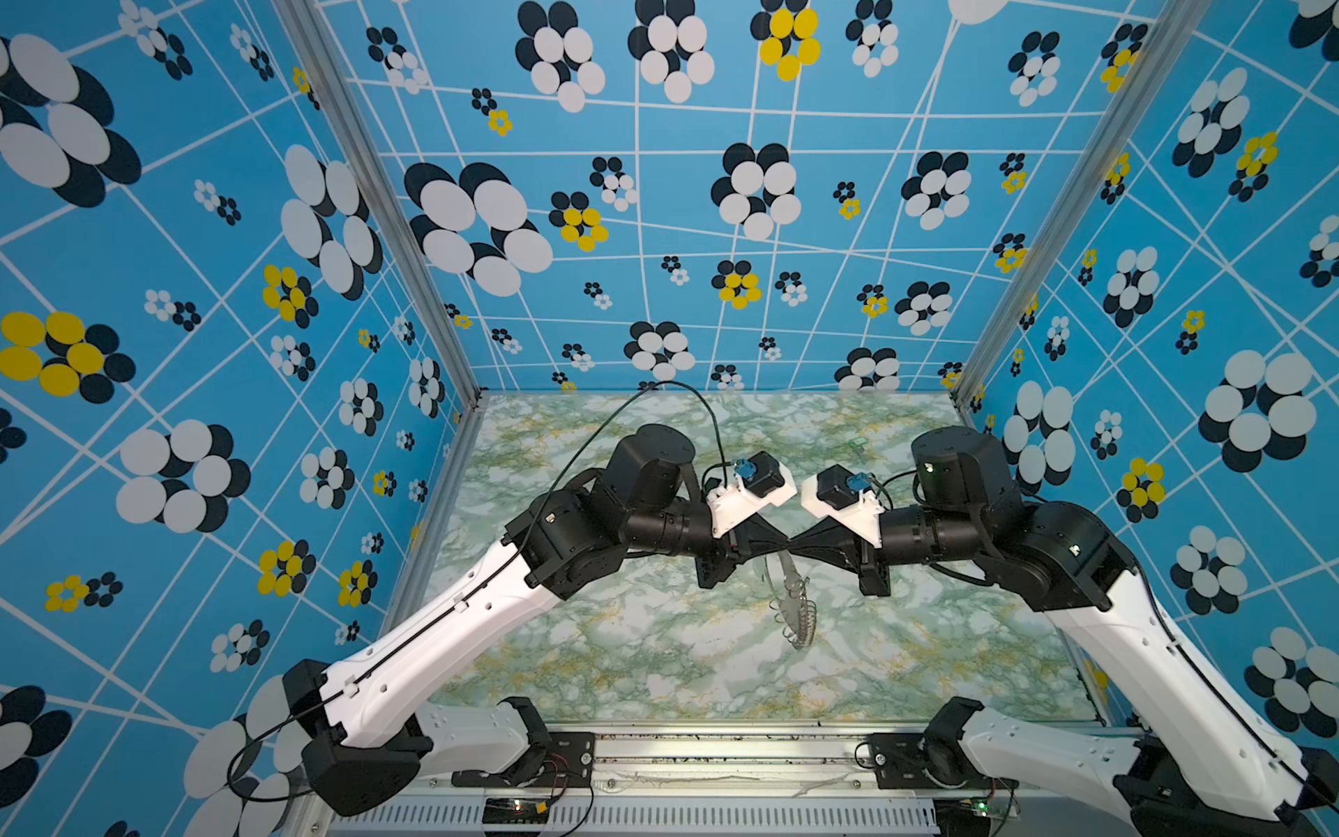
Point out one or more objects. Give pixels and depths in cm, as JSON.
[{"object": "aluminium base rail", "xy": [764, 784], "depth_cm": 73.4}]
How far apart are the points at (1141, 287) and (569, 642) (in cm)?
106.0
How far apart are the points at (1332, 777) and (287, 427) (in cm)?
109.6
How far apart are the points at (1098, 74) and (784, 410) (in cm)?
74.7
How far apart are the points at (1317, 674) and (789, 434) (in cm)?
79.0
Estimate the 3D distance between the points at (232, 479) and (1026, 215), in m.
1.278
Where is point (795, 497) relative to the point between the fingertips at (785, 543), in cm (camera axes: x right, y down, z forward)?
-0.7, -6.0, -8.5
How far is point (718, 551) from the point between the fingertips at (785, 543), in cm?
10.8
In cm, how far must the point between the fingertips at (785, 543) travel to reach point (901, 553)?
12.2
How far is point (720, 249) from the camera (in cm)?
98.6
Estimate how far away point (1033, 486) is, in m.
1.016
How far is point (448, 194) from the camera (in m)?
0.899
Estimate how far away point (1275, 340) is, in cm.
59.3
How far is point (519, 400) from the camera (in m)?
1.222
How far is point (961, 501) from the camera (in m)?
0.453
